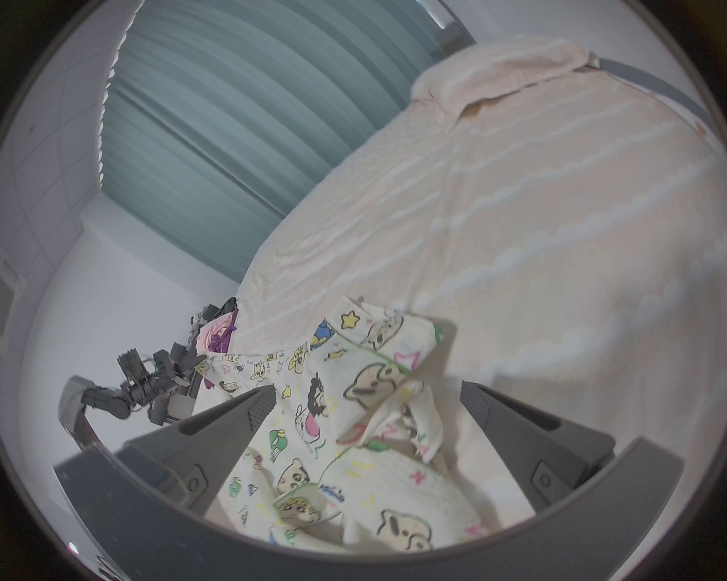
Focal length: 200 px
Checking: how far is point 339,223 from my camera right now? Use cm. 42.2 centimeters
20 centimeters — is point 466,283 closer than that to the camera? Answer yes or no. yes
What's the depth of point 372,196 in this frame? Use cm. 37.5 centimeters
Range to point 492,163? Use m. 0.185 meters
